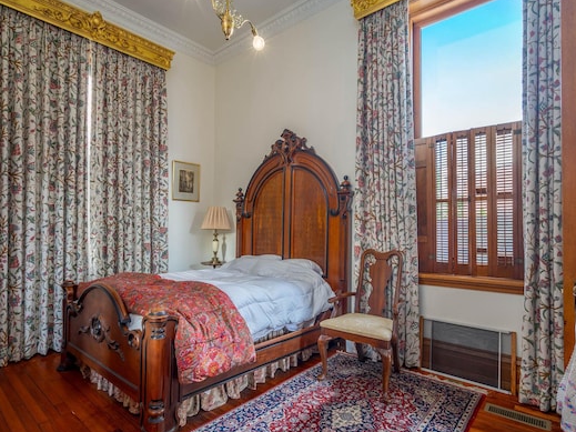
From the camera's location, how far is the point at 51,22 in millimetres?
3264

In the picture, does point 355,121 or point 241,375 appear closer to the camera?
point 241,375

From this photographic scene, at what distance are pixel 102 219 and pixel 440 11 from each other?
12.9 ft

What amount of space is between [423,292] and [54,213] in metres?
3.56

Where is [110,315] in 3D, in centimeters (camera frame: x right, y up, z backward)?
(-122, -68, -227)

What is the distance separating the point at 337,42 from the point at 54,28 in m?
2.88

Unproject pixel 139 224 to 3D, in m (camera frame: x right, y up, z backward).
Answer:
(-1.76, -0.11, -3.94)

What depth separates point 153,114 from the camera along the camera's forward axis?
4151 millimetres

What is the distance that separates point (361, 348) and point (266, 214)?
1.87 meters

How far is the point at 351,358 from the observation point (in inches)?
125

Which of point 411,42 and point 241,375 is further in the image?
point 411,42

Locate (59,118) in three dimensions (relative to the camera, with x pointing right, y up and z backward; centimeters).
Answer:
(-227, 97, -330)

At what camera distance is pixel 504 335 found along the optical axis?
265 centimetres

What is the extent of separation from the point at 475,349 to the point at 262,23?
421 cm

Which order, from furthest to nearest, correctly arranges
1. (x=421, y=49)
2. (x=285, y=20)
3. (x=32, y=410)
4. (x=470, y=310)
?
(x=285, y=20) > (x=421, y=49) > (x=470, y=310) > (x=32, y=410)

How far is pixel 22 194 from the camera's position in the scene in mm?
3054

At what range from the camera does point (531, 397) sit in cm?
239

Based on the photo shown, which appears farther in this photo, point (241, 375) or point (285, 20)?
point (285, 20)

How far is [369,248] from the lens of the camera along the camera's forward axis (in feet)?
10.5

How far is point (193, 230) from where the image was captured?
471 centimetres

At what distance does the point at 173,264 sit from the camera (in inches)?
175

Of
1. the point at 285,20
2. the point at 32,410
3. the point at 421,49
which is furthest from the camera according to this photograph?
the point at 285,20

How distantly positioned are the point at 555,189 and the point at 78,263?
13.6 ft
